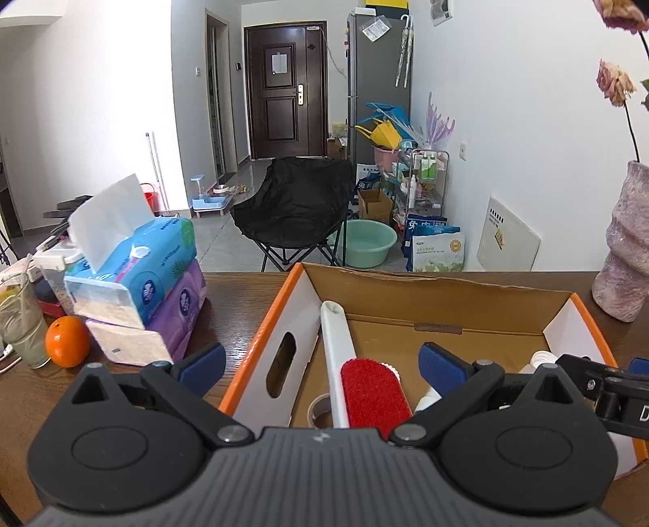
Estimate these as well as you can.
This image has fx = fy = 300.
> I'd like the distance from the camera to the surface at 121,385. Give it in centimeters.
7.8 cm.
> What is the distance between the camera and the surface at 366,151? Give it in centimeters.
267.0 cm.
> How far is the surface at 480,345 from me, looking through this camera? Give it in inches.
12.1 in.
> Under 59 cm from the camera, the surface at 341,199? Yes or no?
No.
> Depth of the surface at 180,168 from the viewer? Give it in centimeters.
228.6 cm.
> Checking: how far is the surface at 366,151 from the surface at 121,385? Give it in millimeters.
2875 mm.
